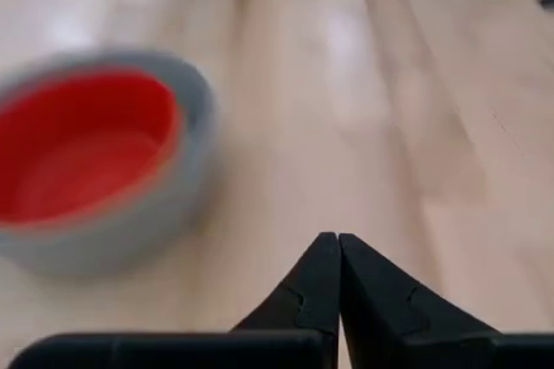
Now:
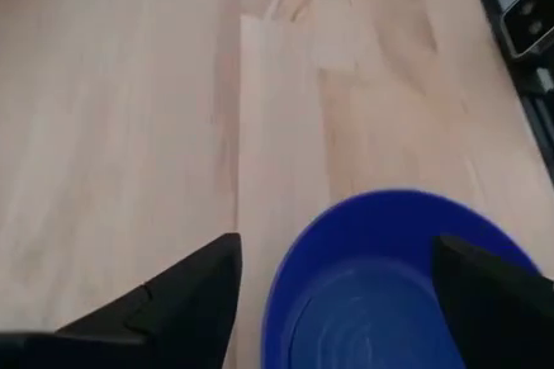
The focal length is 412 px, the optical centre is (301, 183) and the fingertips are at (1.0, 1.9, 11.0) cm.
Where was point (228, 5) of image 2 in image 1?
[405, 191]
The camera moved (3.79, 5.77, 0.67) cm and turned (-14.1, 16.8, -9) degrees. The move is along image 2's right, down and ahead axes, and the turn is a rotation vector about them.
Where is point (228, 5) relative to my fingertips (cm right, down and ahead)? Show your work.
Same point in image 1: (405, 191)
Lens distortion: small
Corrected for the turn = (405, 191) rotated by (14.1, -16.8, 9) degrees = (288, 96)
Disparity in y = 96 − 5 = 91 px
Pixels from centre = 96 − 183 = -87 px
Depth = (focal length × move down − pixels from centre × move ahead) ÷ disparity = (412 × 5.77 − (-87) × 0.67) ÷ 91 = (2377.24 − (-58.29)) ÷ 91 = 2435.53 ÷ 91 = 26.8 cm
Right of the camera = (x − centre x) × depth ÷ focal length = (228 − 301) × 26.8 ÷ 412 = -4.7 cm
Down from the camera = (y − centre y) × depth ÷ focal length = (5 − 183) × 26.8 ÷ 412 = -11.6 cm
From the fingertips = (right, down, depth) − fingertips = (-4.7, -11.6, 26.8) − (1.0, 1.9, 11.0) = (-5.7, -13.5, 15.8) cm
Between the fingers? no
